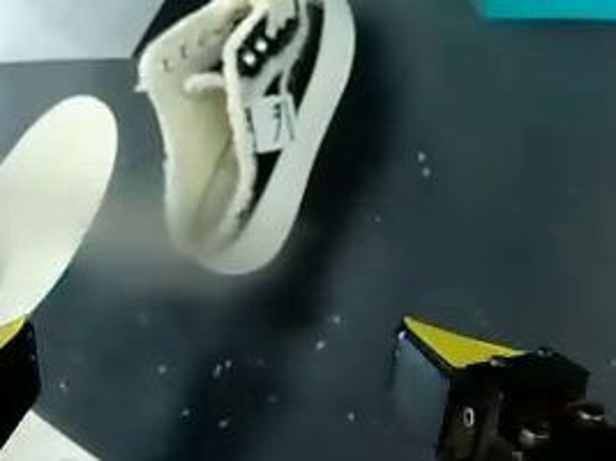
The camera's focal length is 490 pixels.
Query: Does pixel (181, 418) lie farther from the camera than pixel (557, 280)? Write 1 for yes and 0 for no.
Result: 1
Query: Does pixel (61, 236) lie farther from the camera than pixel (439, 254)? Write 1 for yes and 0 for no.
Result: 0
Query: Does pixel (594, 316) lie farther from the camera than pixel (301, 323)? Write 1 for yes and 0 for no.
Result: 0
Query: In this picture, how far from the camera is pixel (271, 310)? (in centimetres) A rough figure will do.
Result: roughly 31 cm
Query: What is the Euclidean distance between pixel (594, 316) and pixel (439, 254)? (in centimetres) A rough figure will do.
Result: roughly 10 cm
